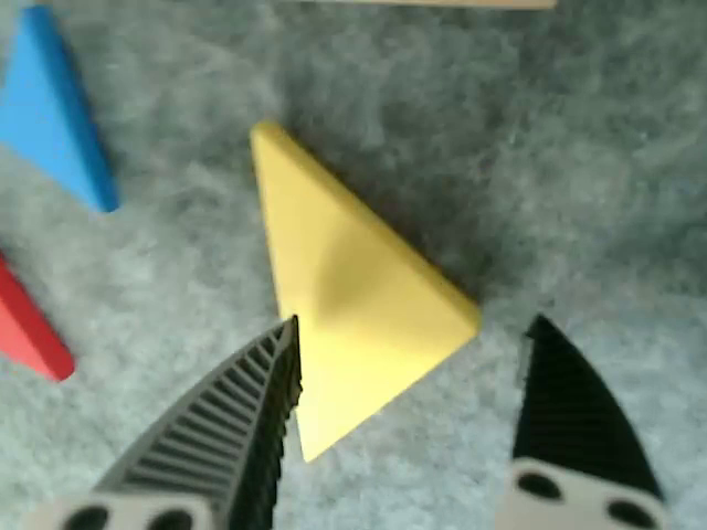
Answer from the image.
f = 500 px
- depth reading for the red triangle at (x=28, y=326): 15.0 cm.
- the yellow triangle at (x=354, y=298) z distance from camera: 11.8 cm.
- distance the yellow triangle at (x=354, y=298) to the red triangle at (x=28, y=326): 10.2 cm.
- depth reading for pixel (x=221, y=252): 13.0 cm.
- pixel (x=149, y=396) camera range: 15.7 cm.
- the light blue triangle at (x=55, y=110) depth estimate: 11.8 cm.
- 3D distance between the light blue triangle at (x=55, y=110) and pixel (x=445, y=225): 9.4 cm.
